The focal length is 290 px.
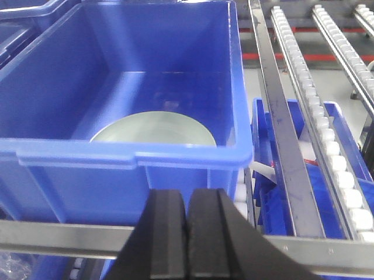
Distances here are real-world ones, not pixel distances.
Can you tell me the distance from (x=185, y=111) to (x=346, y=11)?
2.763 ft

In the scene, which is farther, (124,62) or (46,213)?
(124,62)

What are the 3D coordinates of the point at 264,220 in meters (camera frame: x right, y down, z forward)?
(0.219, 0.252, 0.810)

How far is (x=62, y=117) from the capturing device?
54.1cm

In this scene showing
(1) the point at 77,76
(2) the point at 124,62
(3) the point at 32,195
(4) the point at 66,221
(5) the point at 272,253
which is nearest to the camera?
(5) the point at 272,253

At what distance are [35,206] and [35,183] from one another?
64 millimetres

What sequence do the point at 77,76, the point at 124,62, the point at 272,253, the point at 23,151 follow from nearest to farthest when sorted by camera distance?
the point at 272,253 < the point at 23,151 < the point at 77,76 < the point at 124,62

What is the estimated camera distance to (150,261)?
0.07 m

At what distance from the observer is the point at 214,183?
312mm

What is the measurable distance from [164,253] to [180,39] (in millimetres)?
631

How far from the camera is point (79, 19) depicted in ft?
1.98

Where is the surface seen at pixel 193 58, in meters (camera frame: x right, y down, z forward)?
(0.016, -0.173, 0.687)

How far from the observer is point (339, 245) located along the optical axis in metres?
0.36

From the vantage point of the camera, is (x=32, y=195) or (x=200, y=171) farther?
(x=32, y=195)

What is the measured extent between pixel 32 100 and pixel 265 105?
41.9cm

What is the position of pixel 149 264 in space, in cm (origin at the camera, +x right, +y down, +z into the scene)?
(-0.9, 3.4, 7.3)

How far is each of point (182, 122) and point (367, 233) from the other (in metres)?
0.32

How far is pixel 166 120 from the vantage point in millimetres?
524

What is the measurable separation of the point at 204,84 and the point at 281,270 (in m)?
0.63

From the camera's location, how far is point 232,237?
0.08 meters

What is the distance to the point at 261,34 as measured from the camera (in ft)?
2.76

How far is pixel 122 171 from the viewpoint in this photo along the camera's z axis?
313mm

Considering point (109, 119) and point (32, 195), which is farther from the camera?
point (109, 119)
